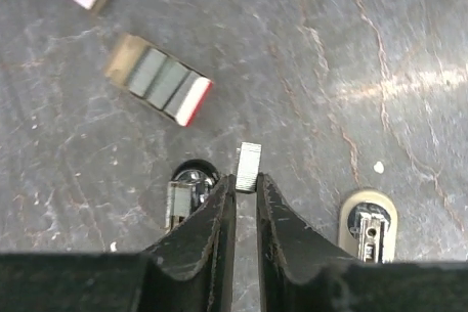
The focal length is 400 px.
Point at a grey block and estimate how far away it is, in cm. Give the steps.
Position in the image: (145, 71)
Edge pixels: (133, 92), (158, 50)
Apparent size = sqrt((158 - 133)^2 + (92 - 50)^2) = 49 px
Physical size ≈ 3.6 cm
Depth = focal length * physical size / apparent size = 400 * 3.6 / 49 = 29.4 cm
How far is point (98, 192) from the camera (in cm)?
30.8
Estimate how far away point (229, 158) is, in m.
0.290
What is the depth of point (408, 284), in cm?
3.2
